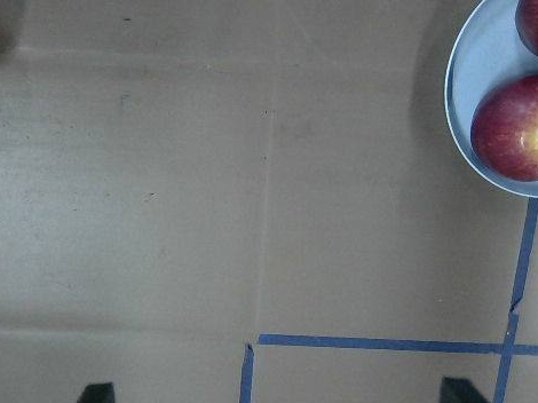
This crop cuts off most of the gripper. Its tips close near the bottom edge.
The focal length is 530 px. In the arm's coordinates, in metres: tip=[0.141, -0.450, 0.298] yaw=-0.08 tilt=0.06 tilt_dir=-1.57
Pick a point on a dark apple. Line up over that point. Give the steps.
Dark apple: pixel (533, 121)
Where the gripper would land: (248, 218)
Offset right in the image ≈ 0.201 m
Offset up in the image ≈ 0.079 m
Image right, in the arm's axes = (cos(yaw), sin(yaw)) = (cos(-0.08), sin(-0.08)) = (0.997, -0.080)
Image up, in the arm's axes = (-sin(yaw), cos(yaw)) = (0.080, 0.997)
Move = offset right × image right + offset up × image up = 0.201 × (0.997, -0.080) + 0.079 × (0.080, 0.997) = (0.207, 0.063) m
New position = tip + move = (0.141, -0.450) + (0.207, 0.063) = (0.348, -0.387) m
Length of the move = √(0.207² + 0.063²) = 0.216 m
Lined up already (within 0.02 m)? 0.216 ≥ 0.02, so no
